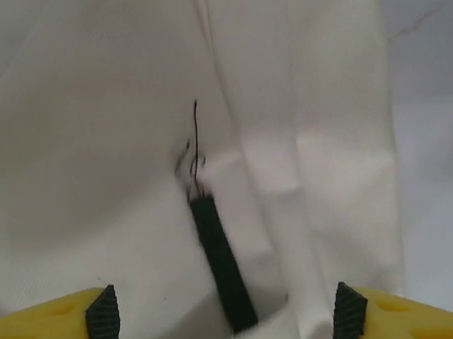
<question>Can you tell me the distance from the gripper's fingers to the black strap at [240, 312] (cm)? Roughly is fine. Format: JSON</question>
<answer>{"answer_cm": 6}</answer>
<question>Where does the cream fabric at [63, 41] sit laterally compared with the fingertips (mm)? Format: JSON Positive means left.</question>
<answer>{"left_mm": 57}</answer>
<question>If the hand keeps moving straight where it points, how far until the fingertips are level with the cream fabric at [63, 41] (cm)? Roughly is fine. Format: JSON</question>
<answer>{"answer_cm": 7}</answer>
